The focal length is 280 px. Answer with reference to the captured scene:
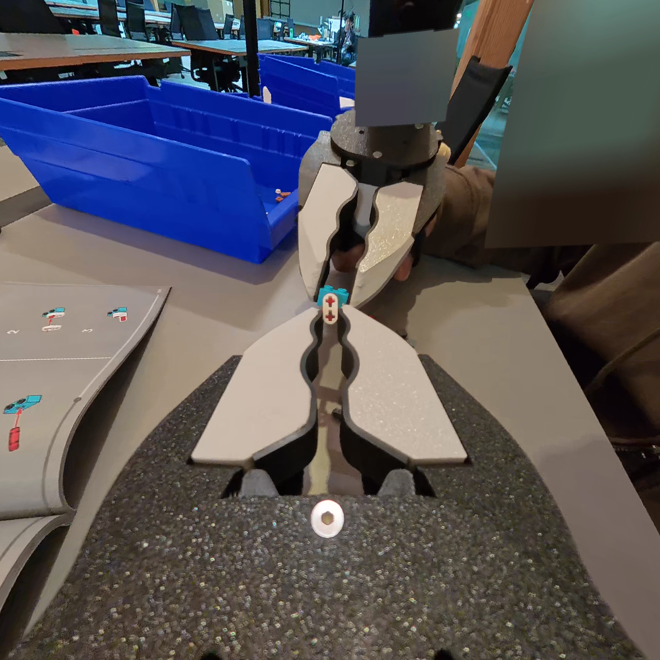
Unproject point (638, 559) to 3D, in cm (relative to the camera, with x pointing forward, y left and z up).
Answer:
(15.3, -17.1, -12.7)

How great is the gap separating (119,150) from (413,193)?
9.96 inches

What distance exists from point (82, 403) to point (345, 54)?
6633mm

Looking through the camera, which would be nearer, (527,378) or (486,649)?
(486,649)

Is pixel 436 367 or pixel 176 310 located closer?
pixel 436 367

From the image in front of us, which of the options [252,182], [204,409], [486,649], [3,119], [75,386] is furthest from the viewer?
[3,119]

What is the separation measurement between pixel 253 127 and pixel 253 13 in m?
1.22

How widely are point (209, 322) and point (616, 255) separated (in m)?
0.36

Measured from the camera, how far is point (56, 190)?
30.6 cm

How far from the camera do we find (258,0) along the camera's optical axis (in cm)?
495.5

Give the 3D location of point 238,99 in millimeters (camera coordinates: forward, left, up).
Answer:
(364, 121, 303)

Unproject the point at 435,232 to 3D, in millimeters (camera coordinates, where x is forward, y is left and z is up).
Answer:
(287, -109, 101)

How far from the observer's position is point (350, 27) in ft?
15.17

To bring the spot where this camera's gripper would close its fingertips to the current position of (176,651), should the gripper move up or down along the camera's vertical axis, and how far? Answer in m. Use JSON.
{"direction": "down", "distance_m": 0.052}

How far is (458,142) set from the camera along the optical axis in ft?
2.75

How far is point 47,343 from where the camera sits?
7.33 inches

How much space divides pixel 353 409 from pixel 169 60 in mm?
3434

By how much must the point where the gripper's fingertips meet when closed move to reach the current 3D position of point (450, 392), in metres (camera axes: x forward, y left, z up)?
(-0.063, -0.036, -0.028)

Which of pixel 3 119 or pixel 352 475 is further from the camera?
pixel 3 119

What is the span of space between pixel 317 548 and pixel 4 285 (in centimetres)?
33.2

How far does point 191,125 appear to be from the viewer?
400 millimetres

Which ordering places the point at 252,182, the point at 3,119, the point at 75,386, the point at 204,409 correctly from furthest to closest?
1. the point at 3,119
2. the point at 252,182
3. the point at 75,386
4. the point at 204,409

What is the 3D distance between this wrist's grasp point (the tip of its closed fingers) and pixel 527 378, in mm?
194

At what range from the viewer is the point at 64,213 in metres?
0.32

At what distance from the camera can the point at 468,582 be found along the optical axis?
42 mm

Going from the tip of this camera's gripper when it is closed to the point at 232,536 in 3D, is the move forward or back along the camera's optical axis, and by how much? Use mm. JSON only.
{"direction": "back", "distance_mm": 97}

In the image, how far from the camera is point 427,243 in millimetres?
301
